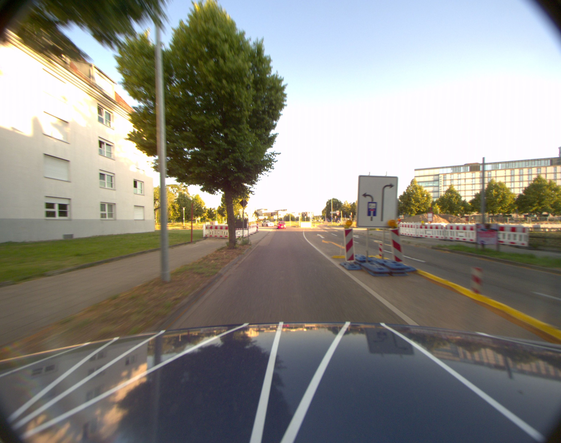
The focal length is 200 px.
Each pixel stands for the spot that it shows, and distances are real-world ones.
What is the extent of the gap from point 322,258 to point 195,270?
16.9 feet

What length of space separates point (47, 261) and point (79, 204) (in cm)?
1048

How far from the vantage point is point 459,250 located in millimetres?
9500

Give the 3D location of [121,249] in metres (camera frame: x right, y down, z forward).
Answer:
(-7.97, 1.29, 9.81)

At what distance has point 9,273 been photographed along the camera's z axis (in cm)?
553

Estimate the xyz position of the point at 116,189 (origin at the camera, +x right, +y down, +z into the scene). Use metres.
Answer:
(-15.02, -3.14, 17.96)

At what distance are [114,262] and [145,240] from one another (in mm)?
8172

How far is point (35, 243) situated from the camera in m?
11.9

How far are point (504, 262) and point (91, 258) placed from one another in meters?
15.3

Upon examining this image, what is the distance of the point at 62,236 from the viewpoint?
44.1 ft

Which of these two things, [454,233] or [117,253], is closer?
[117,253]

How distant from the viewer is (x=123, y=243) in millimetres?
12291

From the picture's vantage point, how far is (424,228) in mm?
14239

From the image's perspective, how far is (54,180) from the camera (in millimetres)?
13123

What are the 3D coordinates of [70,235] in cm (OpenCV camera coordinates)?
(-1495, 85, 1395)

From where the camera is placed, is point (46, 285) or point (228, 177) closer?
point (46, 285)

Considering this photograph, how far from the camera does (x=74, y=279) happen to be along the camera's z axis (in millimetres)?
5289

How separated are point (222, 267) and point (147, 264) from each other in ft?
9.60

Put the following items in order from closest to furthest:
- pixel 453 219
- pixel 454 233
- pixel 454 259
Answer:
pixel 454 259 → pixel 454 233 → pixel 453 219

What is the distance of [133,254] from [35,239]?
350 inches

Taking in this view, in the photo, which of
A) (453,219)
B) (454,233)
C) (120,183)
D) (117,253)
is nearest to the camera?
(117,253)

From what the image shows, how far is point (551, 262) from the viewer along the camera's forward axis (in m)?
6.68
